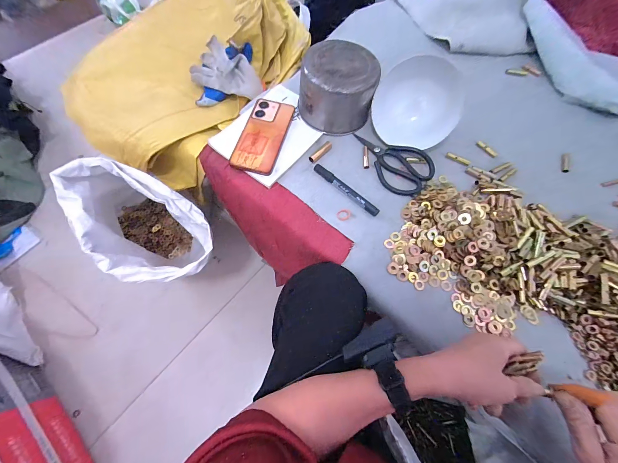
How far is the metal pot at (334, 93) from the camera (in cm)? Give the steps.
Edge pixels: (339, 39), (339, 135)
Physical size across the line of sight ≈ 17.7 cm
Size in the image = 135 - 39 = 96 px
Focal length ≈ 270 px
Distance = focal length × physical size / size in the image = 270 × 17.7 / 96 = 49.8 cm
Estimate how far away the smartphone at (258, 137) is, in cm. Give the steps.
Edge pixels: (275, 101), (248, 171)
Physical size across the line of sight ≈ 14.1 cm
Size in the image = √((275 - 248)² + (171 - 101)²) = 75 px
Distance = focal length × physical size / size in the image = 270 × 14.1 / 75 = 50.8 cm
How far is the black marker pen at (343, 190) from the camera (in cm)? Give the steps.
Edge pixels: (314, 165), (377, 214)
Physical size across the line of sight ≈ 14.0 cm
Size in the image = √((377 - 314)² + (214 - 165)²) = 80 px
Distance = focal length × physical size / size in the image = 270 × 14.0 / 80 = 47.2 cm
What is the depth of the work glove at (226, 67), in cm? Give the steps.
Edge pixels: (190, 75), (258, 75)
Physical size across the line of sight ≈ 16.9 cm
Size in the image = 258 - 190 = 68 px
Distance = focal length × physical size / size in the image = 270 × 16.9 / 68 = 67.1 cm
